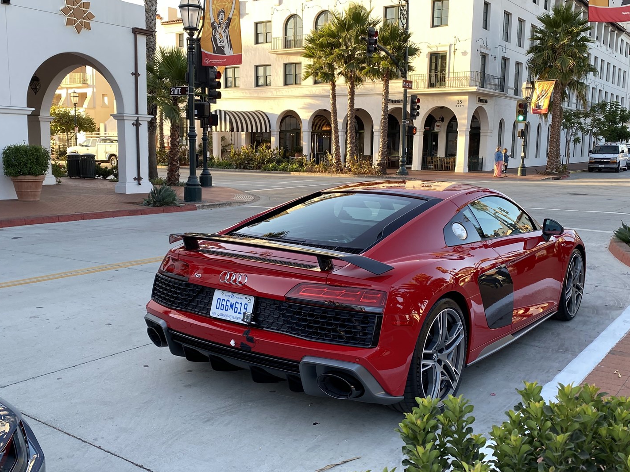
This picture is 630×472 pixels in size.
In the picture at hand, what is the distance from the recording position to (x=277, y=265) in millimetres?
3952

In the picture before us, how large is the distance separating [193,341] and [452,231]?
197 cm

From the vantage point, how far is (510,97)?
44.3 meters

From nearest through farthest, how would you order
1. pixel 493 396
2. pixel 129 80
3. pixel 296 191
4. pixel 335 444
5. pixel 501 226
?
pixel 335 444, pixel 493 396, pixel 501 226, pixel 129 80, pixel 296 191

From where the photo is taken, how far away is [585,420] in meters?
2.08

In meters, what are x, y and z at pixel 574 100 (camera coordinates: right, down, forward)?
(23.99, -12.56, 59.65)

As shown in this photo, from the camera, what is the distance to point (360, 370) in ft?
11.8

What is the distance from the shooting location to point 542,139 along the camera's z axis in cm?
5158

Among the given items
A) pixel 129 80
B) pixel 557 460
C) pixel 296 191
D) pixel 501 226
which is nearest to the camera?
pixel 557 460

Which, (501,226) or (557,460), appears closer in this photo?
(557,460)

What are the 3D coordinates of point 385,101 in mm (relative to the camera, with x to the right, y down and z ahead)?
(4173, -7901, 38107)

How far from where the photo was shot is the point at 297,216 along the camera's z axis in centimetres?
501

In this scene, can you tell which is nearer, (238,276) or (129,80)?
(238,276)

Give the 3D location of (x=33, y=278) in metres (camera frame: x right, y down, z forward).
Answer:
(-3.56, 0.55, 8.22)

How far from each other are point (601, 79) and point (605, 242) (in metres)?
60.5

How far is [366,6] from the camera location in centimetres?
4266

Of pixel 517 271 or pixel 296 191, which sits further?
pixel 296 191

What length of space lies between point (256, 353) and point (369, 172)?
34599mm

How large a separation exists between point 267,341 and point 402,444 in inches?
39.9

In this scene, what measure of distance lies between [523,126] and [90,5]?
3182 cm

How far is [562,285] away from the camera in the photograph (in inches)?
243

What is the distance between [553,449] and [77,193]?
20544mm

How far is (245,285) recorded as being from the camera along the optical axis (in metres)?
3.97
